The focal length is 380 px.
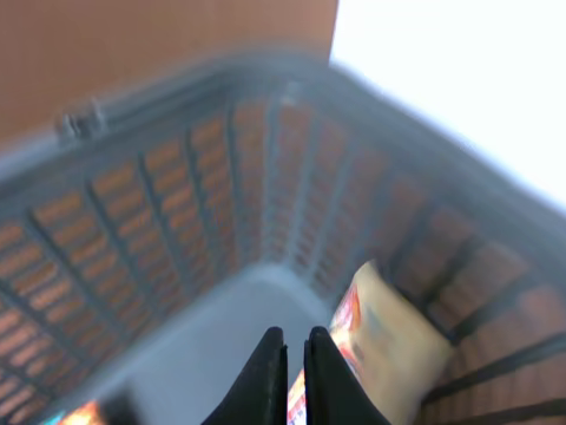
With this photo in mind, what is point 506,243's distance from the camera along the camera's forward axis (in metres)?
0.227

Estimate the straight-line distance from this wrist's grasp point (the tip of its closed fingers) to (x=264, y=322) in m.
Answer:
0.322

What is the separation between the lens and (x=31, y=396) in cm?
32.3

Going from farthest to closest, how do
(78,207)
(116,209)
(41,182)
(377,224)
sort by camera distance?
(377,224), (116,209), (78,207), (41,182)

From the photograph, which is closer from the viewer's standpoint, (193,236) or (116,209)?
(116,209)

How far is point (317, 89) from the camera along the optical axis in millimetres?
282

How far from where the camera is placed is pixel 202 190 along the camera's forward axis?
0.316 m

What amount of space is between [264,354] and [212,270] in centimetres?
32.6

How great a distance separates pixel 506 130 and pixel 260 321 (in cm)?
38.3

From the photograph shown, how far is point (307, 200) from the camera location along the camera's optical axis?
0.344m

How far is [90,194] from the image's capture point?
24.6 cm

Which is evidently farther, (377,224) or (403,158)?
(377,224)

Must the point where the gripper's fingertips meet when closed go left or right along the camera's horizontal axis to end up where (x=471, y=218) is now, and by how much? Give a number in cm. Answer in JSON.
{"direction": "right", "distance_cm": 11.6}

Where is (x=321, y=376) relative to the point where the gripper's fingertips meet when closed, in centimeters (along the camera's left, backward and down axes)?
(-0.6, 2.7, -0.5)

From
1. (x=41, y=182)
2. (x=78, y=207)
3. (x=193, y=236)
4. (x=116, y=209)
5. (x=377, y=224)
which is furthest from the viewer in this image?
(x=193, y=236)

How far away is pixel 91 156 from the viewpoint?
23.1 centimetres

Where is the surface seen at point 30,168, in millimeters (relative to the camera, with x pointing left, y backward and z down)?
(138, -211, -24)

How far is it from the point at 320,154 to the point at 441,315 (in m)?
0.157

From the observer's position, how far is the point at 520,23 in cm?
40.6

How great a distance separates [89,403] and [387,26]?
56.0cm

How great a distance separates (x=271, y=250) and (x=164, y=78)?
0.221 metres

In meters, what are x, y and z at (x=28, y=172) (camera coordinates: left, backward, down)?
(0.139, -0.211, -0.022)

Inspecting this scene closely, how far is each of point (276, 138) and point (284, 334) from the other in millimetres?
205

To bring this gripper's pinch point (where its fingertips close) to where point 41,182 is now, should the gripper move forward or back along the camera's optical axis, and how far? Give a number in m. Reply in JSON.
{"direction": "forward", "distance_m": 0.124}

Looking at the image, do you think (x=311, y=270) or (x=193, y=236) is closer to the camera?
(x=193, y=236)

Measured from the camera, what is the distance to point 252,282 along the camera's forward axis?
0.429 meters

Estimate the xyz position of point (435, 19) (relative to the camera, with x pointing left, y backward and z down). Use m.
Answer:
(-0.189, -0.466, -0.238)
